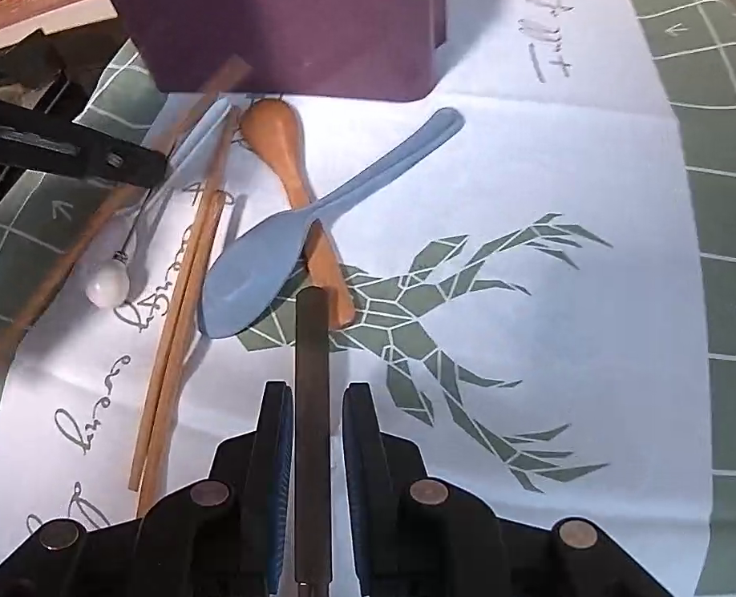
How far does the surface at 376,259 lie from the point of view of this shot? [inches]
7.9 in.
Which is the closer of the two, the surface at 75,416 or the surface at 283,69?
The surface at 75,416.
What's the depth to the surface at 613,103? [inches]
8.8 in.
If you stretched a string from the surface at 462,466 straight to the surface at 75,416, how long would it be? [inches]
6.1 in.
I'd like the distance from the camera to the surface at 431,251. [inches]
7.9 in.
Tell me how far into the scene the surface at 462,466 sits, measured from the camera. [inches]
6.1 in.
